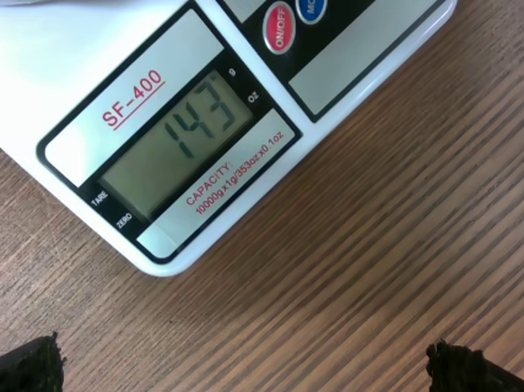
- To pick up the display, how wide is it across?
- 19 mm
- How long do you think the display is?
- 51 mm
